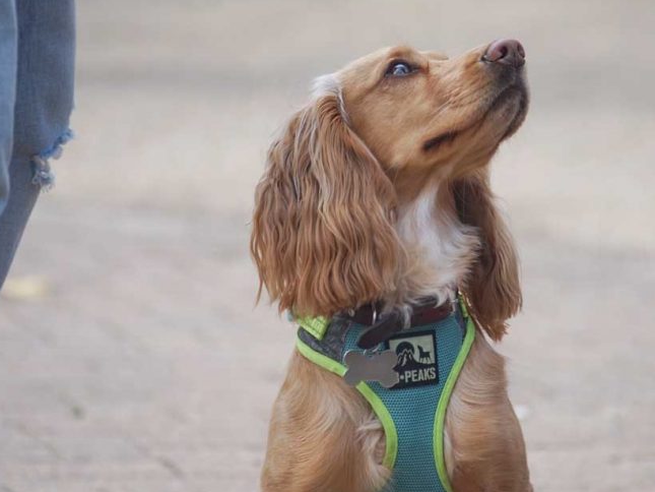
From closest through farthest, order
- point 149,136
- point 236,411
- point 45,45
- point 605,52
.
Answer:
1. point 45,45
2. point 236,411
3. point 149,136
4. point 605,52

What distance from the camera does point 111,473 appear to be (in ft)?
14.0

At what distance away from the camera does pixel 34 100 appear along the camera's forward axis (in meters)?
2.86

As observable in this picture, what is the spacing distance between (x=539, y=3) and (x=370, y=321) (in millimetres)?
11215

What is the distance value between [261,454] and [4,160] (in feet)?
6.82

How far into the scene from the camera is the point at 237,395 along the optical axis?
199 inches

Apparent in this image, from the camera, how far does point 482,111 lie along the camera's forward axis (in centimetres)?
310

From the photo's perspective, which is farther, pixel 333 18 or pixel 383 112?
pixel 333 18

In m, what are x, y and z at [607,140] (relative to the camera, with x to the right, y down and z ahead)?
(1.62, -0.61, 9.05)

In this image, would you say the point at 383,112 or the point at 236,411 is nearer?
the point at 383,112

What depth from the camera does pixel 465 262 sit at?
10.6 feet

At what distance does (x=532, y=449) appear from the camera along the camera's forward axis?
450 centimetres

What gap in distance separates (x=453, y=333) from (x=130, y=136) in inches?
253

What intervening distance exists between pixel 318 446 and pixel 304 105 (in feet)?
2.40

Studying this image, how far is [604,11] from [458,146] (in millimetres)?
10928

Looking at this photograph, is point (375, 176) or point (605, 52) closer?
point (375, 176)

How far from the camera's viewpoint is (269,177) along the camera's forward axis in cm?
313

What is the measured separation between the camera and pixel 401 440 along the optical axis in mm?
2967

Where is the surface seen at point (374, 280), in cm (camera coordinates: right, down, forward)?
(9, 7, 304)

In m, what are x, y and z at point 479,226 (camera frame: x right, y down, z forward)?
(0.32, -0.04, 3.33)

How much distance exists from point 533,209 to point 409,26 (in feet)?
17.1

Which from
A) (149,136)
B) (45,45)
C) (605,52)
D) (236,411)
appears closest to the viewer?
(45,45)

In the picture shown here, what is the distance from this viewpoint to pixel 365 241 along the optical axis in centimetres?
305
